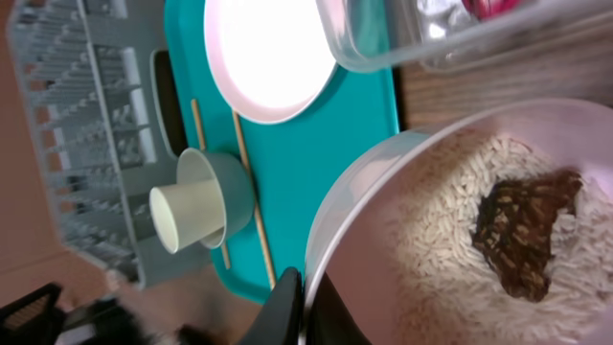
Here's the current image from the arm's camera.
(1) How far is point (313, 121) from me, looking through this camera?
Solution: 30.1cm
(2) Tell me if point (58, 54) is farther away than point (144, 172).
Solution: Yes
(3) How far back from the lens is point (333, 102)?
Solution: 28.2cm
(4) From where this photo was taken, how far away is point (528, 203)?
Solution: 12.1cm
